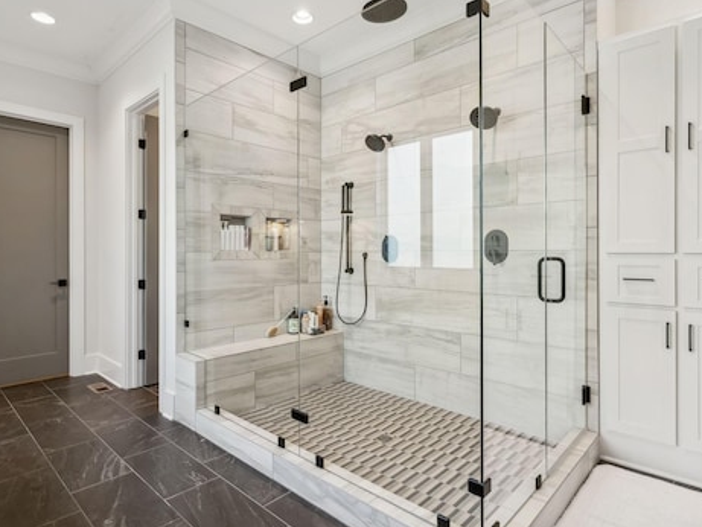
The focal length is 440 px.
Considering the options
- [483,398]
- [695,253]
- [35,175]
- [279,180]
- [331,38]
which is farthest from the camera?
[35,175]

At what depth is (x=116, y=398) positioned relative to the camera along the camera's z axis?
3.46m

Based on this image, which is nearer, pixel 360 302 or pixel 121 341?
pixel 360 302

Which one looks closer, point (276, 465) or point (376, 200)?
point (276, 465)

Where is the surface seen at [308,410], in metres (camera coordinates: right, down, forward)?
(-0.28, 0.95, 2.85)

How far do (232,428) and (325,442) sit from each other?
55 centimetres

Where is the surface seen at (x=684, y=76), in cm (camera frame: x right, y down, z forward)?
(166, -93, 219)

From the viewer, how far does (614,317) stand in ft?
7.99

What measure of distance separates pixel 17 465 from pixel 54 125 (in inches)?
116

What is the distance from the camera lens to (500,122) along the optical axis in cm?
194

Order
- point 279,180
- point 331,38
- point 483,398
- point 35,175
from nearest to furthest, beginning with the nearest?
1. point 483,398
2. point 331,38
3. point 279,180
4. point 35,175

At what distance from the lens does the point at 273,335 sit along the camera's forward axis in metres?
3.30

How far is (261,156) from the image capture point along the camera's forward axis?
3295 mm

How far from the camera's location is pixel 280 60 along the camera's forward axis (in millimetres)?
3068

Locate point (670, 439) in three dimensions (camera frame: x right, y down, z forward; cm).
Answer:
(163, 89, 226)

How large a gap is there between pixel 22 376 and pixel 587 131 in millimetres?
4749

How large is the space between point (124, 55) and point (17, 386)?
2.94 metres

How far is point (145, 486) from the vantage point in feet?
7.19

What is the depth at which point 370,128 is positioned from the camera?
284 cm

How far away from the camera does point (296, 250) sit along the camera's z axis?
325 cm

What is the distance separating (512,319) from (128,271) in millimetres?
3050

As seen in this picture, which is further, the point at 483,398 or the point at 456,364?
the point at 456,364

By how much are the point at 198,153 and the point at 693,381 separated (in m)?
3.25
